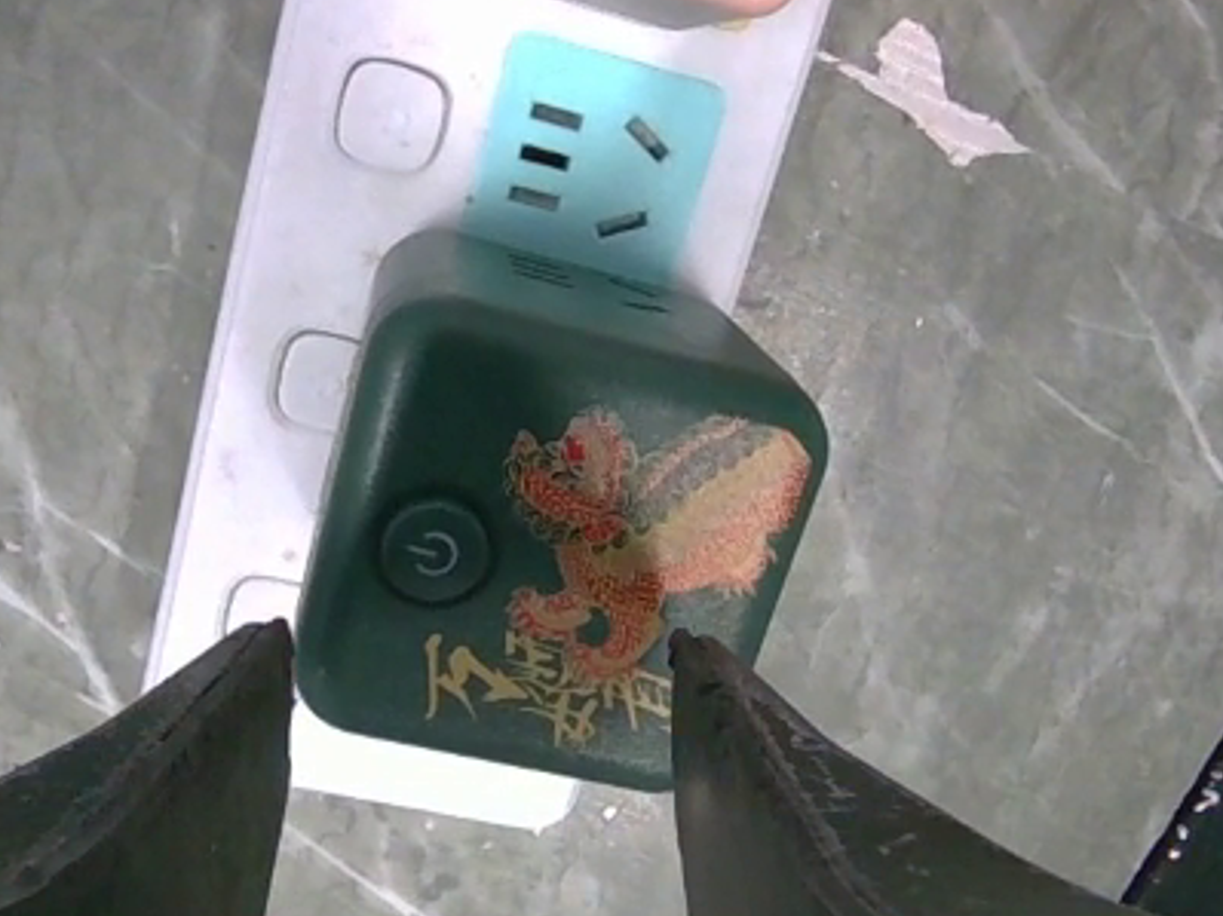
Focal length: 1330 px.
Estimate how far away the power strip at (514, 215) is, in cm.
20.3
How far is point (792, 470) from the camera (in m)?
0.158
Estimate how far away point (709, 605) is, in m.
0.162
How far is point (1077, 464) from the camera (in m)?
0.257
